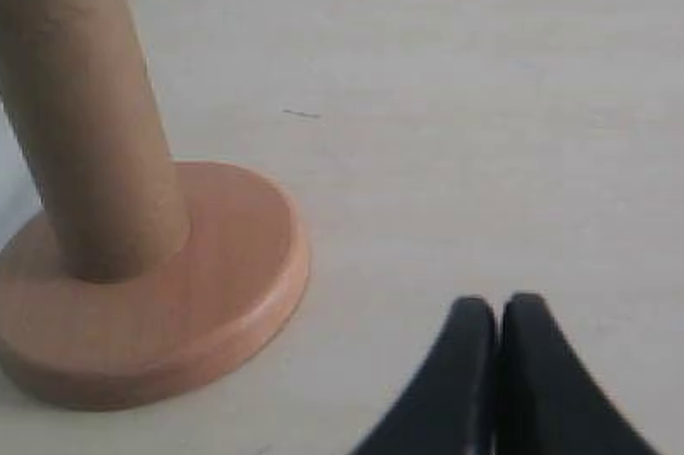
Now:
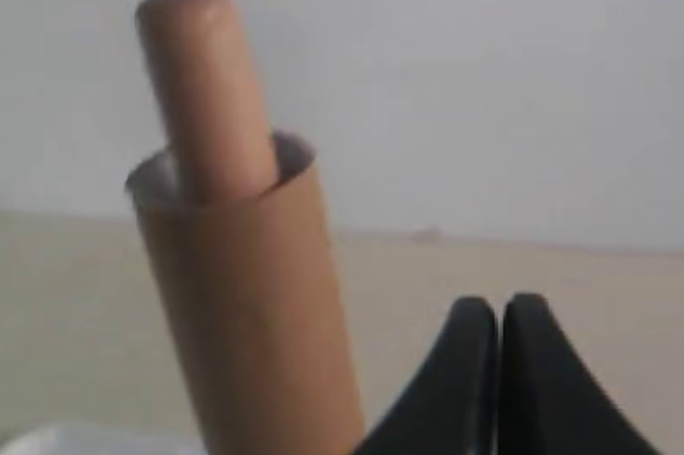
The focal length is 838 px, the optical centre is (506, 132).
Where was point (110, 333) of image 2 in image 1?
out of view
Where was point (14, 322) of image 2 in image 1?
out of view
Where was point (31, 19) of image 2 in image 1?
out of view
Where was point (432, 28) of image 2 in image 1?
out of view
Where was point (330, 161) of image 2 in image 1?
out of view
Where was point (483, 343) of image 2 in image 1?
on the gripper
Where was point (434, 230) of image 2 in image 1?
out of view
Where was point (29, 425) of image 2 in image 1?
out of view
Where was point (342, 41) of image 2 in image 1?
out of view
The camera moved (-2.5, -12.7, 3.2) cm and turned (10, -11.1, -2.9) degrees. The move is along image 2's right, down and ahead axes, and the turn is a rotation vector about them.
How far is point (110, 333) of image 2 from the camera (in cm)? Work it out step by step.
Match in image 1: out of view, so can't triangulate
Depth ≈ 59.7 cm
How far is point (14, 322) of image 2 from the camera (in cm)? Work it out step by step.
Match in image 1: out of view, so can't triangulate
Depth ≈ 61.8 cm
